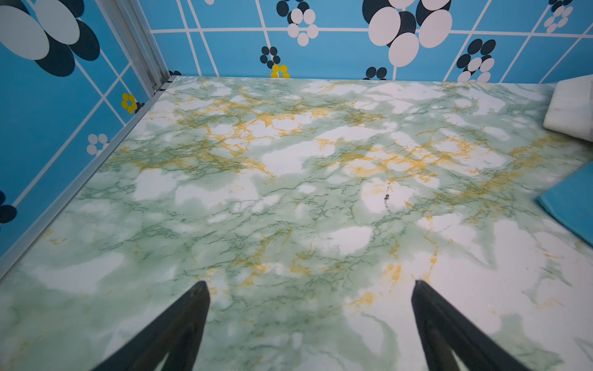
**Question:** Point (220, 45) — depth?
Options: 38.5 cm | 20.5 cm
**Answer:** 38.5 cm

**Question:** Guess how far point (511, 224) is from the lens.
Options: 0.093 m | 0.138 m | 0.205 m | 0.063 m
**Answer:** 0.205 m

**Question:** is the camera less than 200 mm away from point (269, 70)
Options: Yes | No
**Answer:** No

